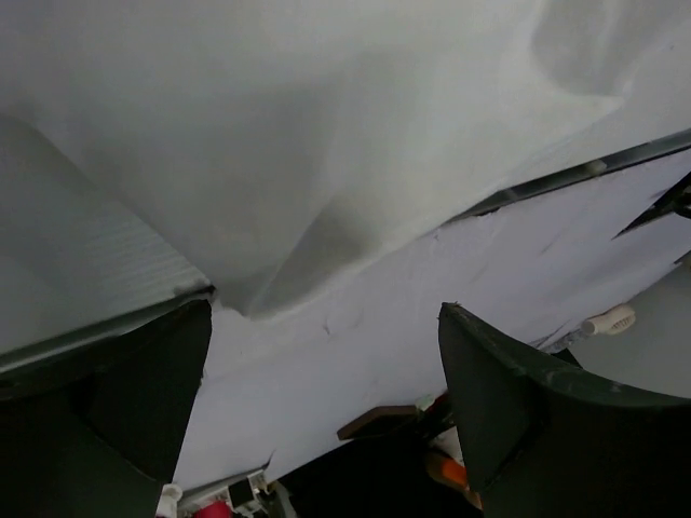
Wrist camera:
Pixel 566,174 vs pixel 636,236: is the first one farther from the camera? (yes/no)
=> No
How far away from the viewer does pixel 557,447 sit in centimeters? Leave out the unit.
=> 6.6
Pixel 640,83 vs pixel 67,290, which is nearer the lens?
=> pixel 67,290
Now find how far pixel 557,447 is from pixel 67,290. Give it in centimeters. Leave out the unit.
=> 14.3
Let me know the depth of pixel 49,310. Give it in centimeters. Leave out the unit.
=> 14.1
